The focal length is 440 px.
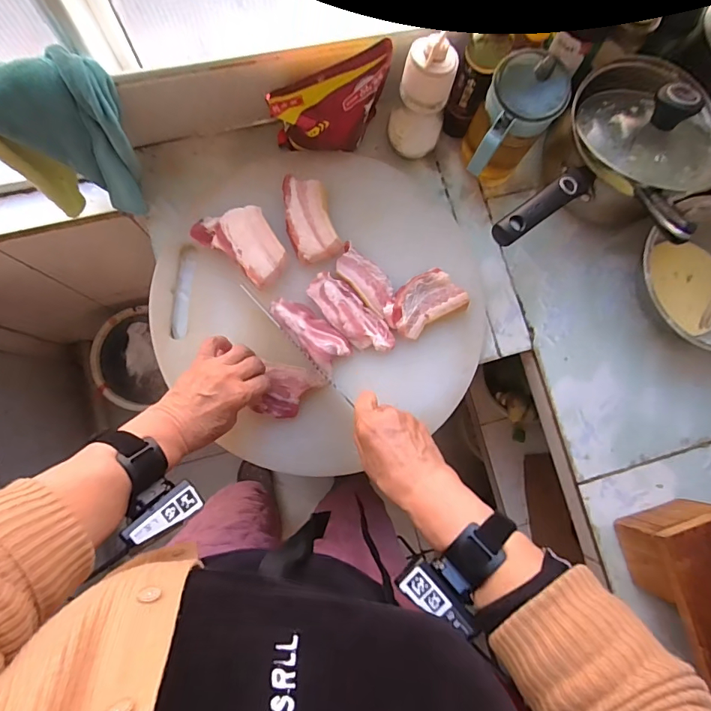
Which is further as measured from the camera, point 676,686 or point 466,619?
point 466,619

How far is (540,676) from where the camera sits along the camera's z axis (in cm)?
29.5

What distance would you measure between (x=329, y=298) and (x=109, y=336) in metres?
0.706

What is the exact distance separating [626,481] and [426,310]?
1.175 feet

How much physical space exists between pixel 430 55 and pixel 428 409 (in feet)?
1.318

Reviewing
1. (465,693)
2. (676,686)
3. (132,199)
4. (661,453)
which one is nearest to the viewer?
(465,693)

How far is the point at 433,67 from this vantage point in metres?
0.481

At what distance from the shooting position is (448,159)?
632 mm

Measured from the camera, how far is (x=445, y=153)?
2.073 ft

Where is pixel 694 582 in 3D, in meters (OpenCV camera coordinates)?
(0.374, 0.251, 0.490)

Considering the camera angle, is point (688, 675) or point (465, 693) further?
point (688, 675)

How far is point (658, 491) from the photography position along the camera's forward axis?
597 millimetres

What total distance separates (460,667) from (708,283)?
644 millimetres

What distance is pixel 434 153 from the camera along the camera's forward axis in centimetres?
63.4

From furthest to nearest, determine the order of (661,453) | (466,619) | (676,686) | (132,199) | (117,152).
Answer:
(661,453), (132,199), (117,152), (466,619), (676,686)

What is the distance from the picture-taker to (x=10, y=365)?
0.982m

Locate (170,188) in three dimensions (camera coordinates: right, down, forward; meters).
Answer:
(-0.243, -0.220, 0.583)

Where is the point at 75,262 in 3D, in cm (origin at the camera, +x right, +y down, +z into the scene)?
(-60.5, -20.0, 95.8)

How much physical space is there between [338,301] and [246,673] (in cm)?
40.6

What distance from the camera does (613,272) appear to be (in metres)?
0.643

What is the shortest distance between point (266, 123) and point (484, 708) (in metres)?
0.666

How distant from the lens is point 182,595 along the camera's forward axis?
0.240 meters

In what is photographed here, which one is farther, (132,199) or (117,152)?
(132,199)
